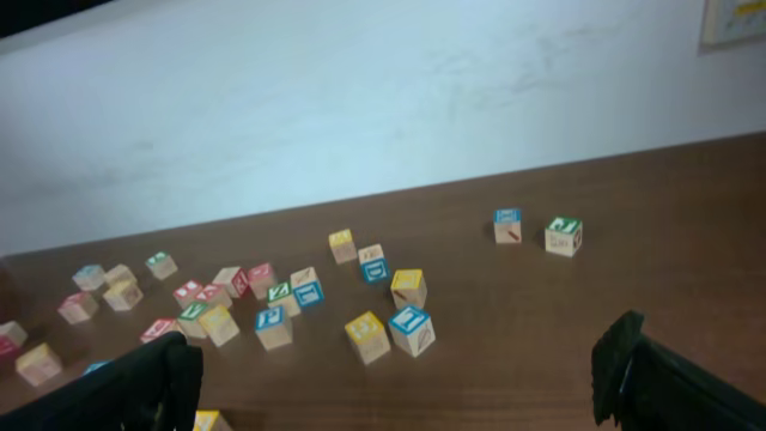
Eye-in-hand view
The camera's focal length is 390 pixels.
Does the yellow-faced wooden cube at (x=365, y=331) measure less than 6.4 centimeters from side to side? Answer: yes
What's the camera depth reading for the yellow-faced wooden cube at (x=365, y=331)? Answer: It's about 37.4 centimeters away.
